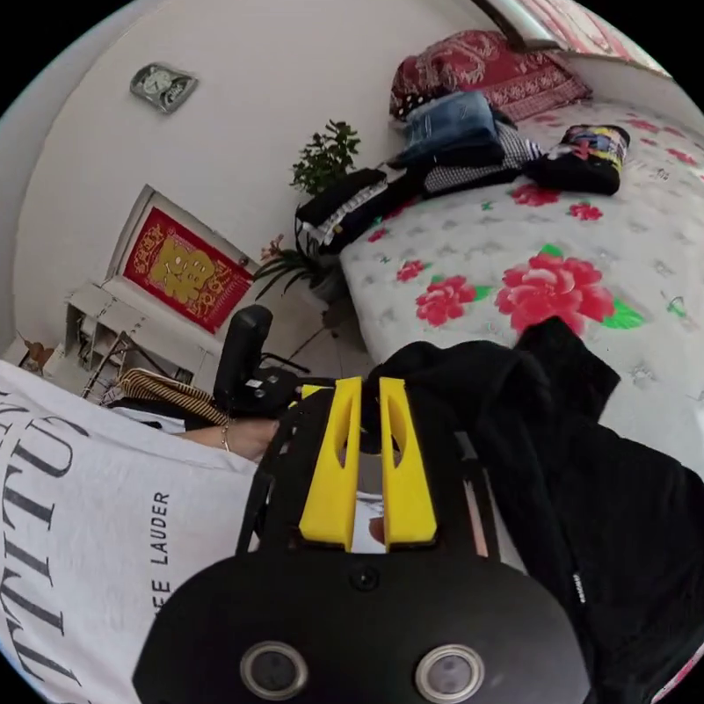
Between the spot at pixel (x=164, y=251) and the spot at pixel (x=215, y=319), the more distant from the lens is the spot at pixel (x=215, y=319).
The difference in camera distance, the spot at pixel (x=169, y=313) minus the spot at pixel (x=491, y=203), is 3.9 ft.
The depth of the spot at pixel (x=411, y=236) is 2.3 ft.
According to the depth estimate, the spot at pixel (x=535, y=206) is 1.5 ft from the camera.
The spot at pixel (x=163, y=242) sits 4.7 ft from the camera.
